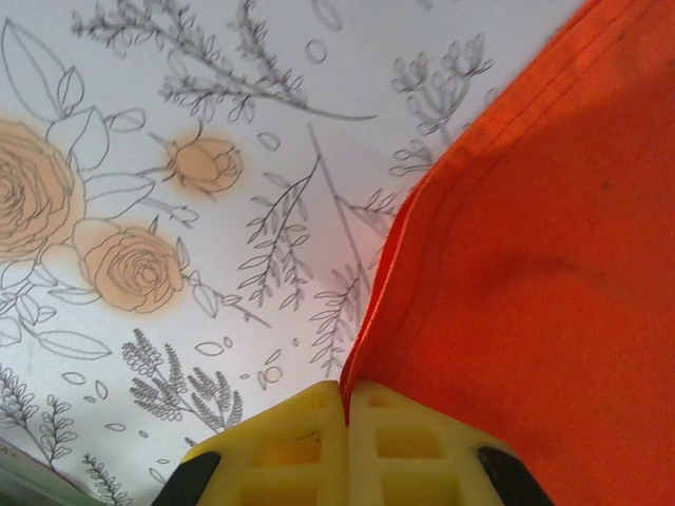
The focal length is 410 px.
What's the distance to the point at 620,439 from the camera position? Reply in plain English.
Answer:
Its depth is about 17.9 cm.
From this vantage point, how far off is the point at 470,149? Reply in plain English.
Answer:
Maybe 14.1 cm.
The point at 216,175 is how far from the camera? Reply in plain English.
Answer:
I'd say 12.5 cm.
